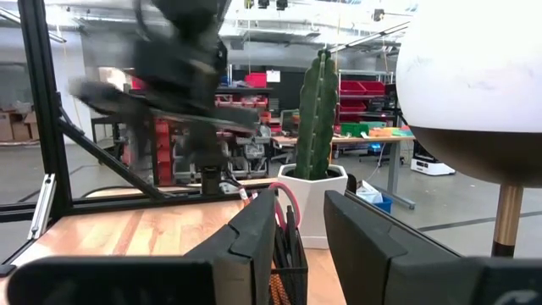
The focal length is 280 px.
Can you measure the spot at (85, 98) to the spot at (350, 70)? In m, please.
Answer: About 5.854 m apart.
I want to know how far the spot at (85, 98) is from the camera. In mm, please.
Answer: About 269 mm from the camera.
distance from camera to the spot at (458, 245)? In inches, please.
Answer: Estimated at 86.5 in.
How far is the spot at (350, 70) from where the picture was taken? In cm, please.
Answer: 559.7 cm from the camera.
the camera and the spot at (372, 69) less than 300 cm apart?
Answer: no
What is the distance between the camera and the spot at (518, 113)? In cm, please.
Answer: Roughly 16.5 cm from the viewpoint.
